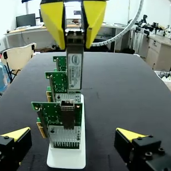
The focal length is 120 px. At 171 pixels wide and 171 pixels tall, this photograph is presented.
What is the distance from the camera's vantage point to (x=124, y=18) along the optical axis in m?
2.54

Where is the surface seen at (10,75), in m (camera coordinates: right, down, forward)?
(-1.013, -0.145, 1.331)

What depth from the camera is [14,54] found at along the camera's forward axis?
3.893 ft

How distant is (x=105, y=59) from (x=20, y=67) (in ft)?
4.04

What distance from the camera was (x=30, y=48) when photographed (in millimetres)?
1306

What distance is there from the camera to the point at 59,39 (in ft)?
0.27

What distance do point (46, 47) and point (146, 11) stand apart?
9.484 feet

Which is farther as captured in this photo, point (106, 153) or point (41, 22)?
point (41, 22)

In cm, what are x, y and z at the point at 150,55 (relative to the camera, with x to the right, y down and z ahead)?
(121.0, -53.6, 184.1)

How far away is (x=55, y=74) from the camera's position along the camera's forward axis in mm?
199

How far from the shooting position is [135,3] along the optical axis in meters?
2.27

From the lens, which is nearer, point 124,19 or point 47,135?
point 47,135

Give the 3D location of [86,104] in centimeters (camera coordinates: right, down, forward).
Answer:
(0.3, 5.5, 34.6)

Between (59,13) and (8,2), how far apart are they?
10.997 ft

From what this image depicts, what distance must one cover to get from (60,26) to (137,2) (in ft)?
11.01

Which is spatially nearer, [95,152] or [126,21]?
[95,152]

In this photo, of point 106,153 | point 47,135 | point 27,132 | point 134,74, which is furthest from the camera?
point 134,74

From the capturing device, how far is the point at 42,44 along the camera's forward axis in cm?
283.6

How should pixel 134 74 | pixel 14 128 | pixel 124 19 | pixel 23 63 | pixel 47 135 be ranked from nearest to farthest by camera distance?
1. pixel 47 135
2. pixel 14 128
3. pixel 134 74
4. pixel 23 63
5. pixel 124 19

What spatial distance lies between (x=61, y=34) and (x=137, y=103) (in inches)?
13.74

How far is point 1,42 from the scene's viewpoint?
6.730 ft

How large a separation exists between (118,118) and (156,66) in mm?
1888

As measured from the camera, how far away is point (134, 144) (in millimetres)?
75
